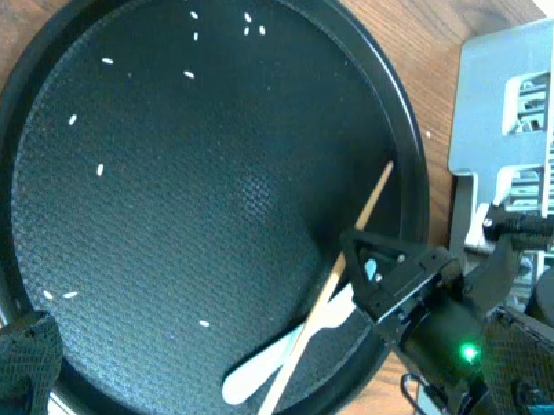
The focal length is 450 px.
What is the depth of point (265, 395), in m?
0.333
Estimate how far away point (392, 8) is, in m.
0.451
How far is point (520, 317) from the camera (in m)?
0.085
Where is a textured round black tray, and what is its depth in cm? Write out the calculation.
Location: (243, 146)
Opposite edges: (33, 42), (309, 306)
Span in pixels = √((309 − 33)² + (306 − 42)²) = 382 px
True span ≈ 27.0 cm
Distance = focal length × true span / span in pixels = 450 × 27.0 / 382 = 31.8 cm
